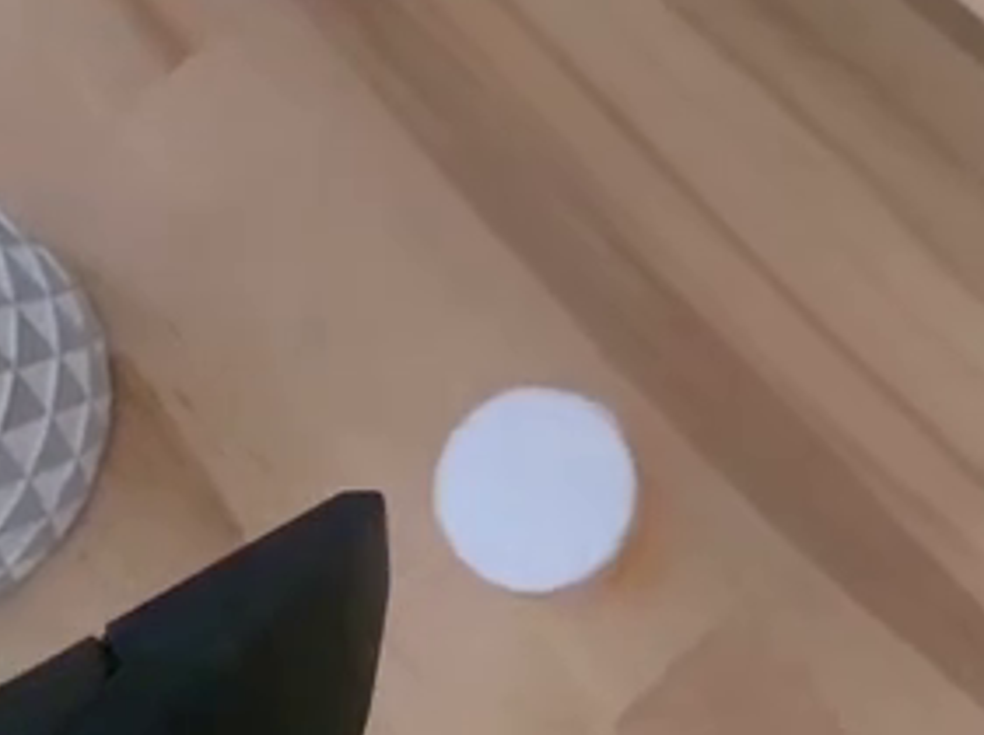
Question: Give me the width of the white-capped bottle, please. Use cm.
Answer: Approximately 4.5 cm

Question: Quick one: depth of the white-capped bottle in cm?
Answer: Approximately 25.1 cm

